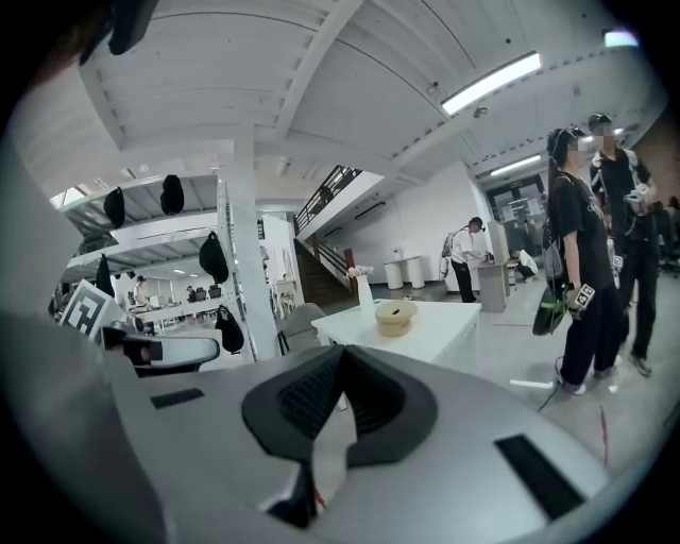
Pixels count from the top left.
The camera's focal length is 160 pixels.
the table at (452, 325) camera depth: 0.53 metres
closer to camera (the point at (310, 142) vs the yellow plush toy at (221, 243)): not in frame
